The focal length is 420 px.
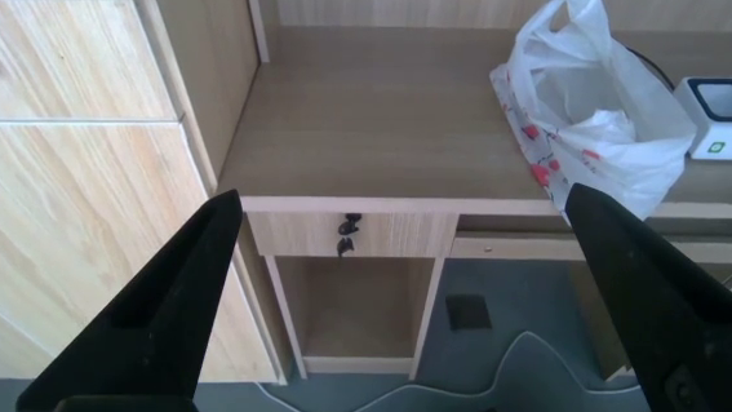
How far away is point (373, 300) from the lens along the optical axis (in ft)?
3.473

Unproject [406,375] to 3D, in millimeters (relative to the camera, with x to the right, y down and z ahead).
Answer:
(100, 427, 1038)

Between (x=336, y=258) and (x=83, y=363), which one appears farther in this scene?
(x=336, y=258)

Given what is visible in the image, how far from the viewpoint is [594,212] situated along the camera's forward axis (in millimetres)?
114

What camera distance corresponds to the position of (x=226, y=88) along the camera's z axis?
0.567m

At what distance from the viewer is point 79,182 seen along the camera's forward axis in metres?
0.498

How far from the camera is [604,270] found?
4.21 inches

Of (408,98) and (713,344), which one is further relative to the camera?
(408,98)

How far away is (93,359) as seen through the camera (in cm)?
7.0

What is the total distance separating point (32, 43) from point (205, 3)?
0.179m

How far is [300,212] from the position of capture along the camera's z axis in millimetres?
558

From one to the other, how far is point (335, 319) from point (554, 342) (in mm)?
584

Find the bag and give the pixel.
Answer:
(588,102)

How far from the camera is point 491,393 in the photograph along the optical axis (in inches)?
40.00

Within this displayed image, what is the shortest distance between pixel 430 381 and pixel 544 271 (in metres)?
0.477

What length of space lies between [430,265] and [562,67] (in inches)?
15.29

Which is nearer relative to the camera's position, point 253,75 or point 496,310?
point 253,75

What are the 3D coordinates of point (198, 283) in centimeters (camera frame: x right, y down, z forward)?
(-3.9, 1.8, 9.6)
